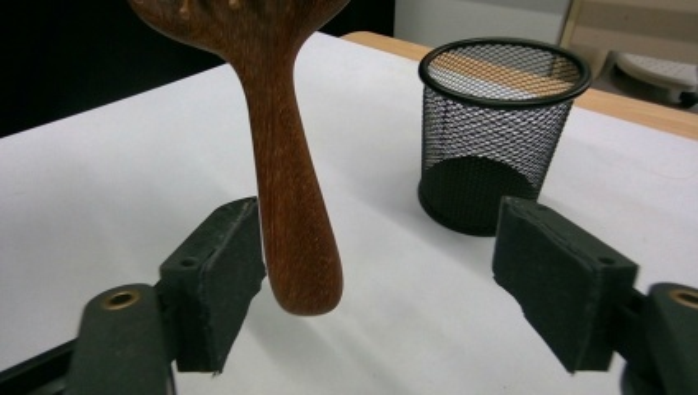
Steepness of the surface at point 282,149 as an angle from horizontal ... 64 deg
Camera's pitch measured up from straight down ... 49 deg
